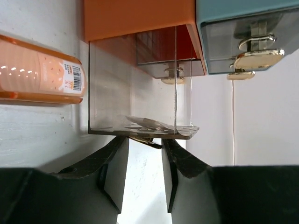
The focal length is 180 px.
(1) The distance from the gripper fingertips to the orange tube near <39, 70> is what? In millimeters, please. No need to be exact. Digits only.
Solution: 90
